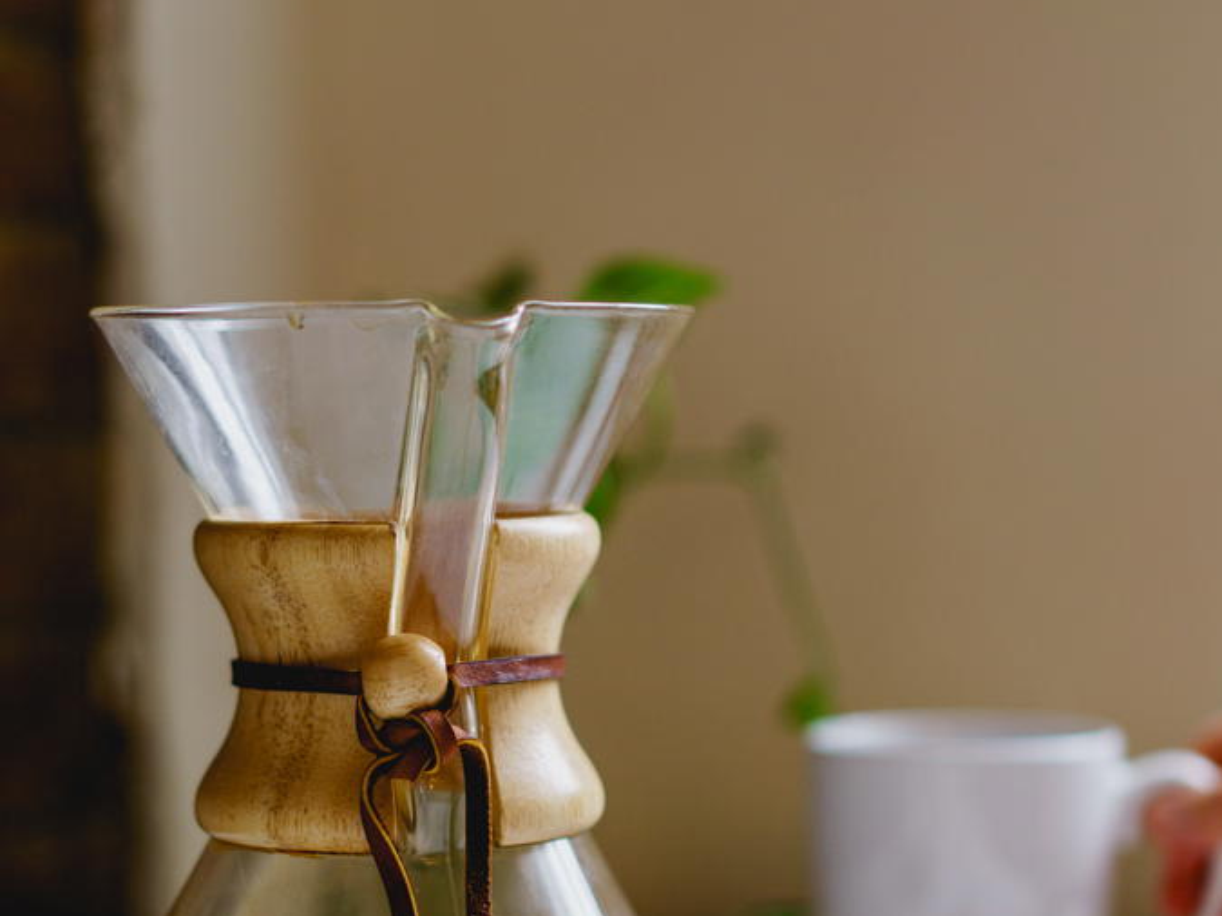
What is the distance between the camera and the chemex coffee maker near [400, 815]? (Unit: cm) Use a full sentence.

The chemex coffee maker near [400, 815] is at a depth of 78.7cm.

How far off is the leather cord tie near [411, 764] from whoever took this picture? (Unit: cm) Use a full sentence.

The distance from the camera to the leather cord tie near [411, 764] is 77.7cm.

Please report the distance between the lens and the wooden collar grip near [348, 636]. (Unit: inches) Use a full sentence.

The wooden collar grip near [348, 636] lies at roughly 31.2in from the camera.

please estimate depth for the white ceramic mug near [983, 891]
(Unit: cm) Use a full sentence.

The z-distance from the camera to the white ceramic mug near [983, 891] is 100.3cm.

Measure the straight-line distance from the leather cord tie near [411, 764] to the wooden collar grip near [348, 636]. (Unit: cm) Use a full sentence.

The leather cord tie near [411, 764] and the wooden collar grip near [348, 636] sit about 3.4cm from each other.

